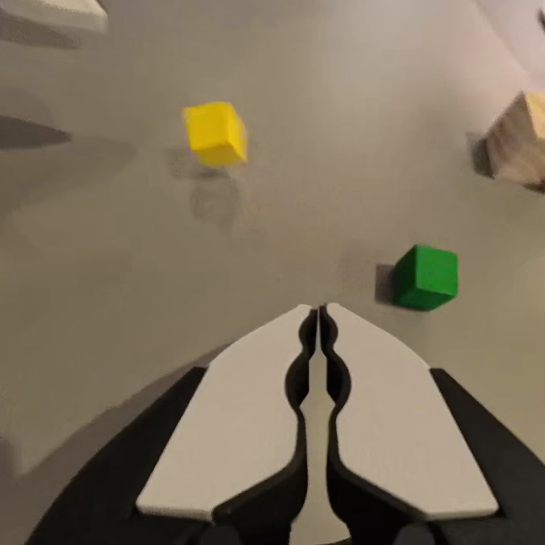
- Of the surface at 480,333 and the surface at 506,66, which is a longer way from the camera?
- the surface at 506,66
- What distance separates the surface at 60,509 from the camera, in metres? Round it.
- approx. 0.06 metres
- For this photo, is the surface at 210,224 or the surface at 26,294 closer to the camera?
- the surface at 26,294
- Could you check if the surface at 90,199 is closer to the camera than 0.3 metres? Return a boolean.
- true
